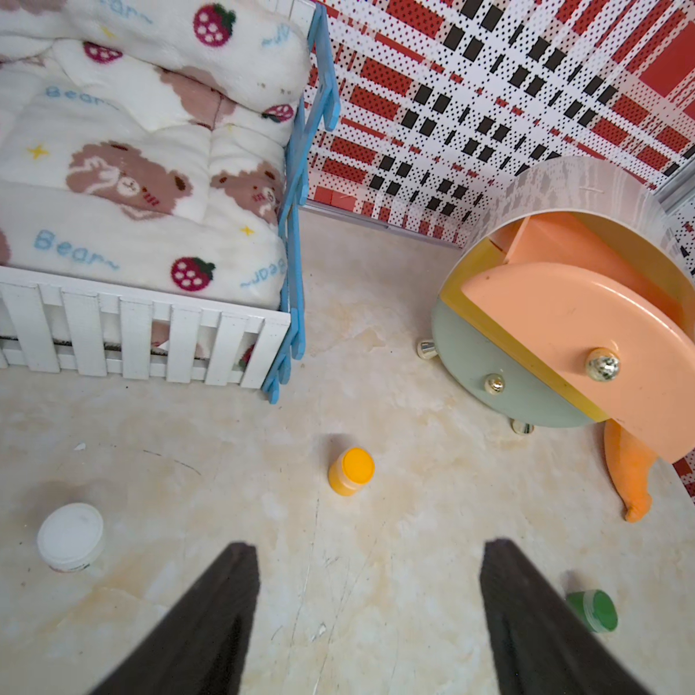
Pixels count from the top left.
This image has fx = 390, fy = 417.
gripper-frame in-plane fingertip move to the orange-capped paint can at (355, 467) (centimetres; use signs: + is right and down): (-1, 16)
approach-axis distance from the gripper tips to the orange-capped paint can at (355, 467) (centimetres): 20
